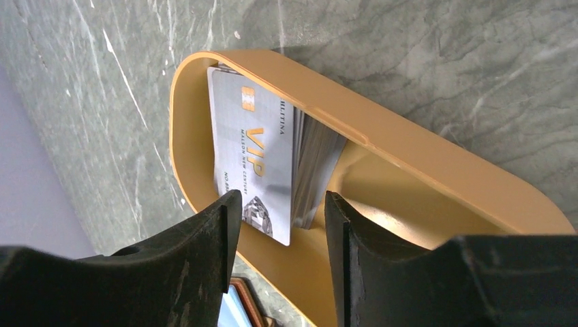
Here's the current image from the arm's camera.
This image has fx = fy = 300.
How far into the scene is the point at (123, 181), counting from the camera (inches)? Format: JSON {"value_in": 14.8}
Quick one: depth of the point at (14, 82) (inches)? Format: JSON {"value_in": 22.6}
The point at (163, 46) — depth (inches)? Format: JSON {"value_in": 8.7}
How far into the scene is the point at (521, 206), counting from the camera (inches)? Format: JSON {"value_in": 3.4}
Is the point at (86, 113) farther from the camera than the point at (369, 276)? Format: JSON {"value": true}
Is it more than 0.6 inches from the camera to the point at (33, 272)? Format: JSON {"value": true}
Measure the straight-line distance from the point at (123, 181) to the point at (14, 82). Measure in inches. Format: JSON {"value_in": 16.8}
